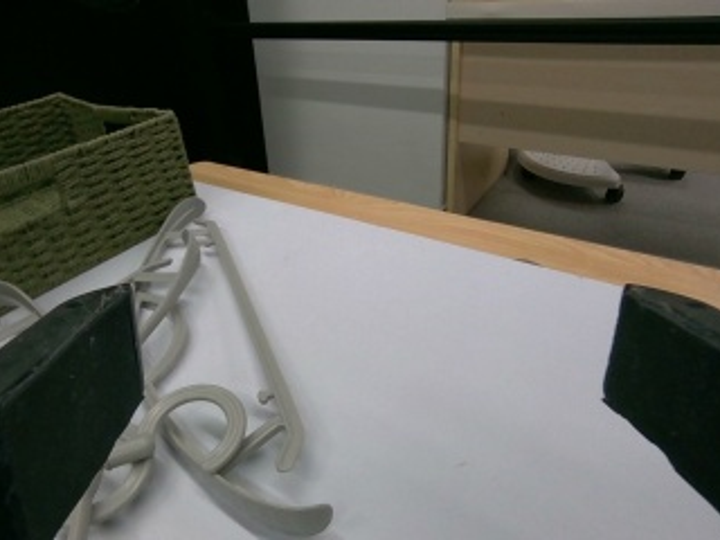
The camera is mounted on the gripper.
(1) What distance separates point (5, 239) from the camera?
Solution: around 408 mm
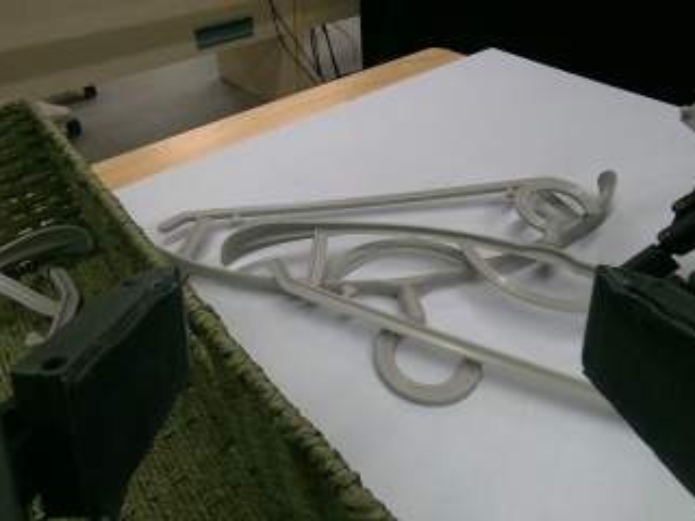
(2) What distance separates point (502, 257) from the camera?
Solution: around 349 mm
